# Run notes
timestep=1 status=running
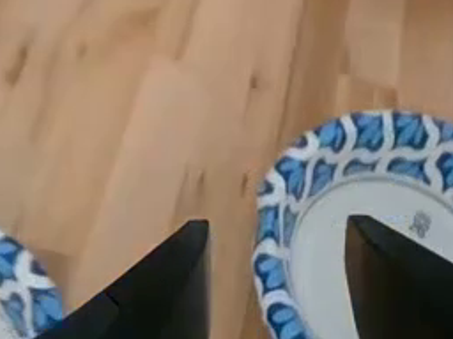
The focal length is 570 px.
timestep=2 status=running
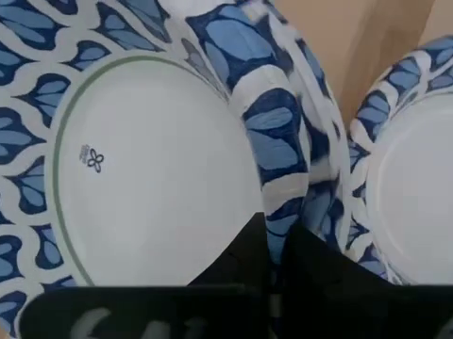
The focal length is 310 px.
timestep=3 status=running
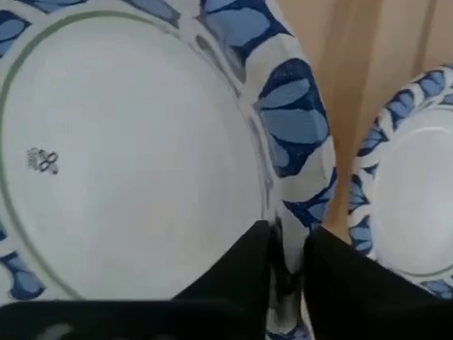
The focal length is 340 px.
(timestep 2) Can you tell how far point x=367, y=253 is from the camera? Point x=367, y=253 sits 15.2 centimeters from the camera.
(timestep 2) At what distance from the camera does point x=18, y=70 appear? Looking through the camera, point x=18, y=70 is about 14.1 centimeters away.
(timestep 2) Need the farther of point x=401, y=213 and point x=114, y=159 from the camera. Between point x=114, y=159 and point x=401, y=213, the one that lies farther from the camera is point x=401, y=213.
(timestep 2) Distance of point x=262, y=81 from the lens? Relative to the camera, point x=262, y=81 sits at a depth of 7.3 centimeters.
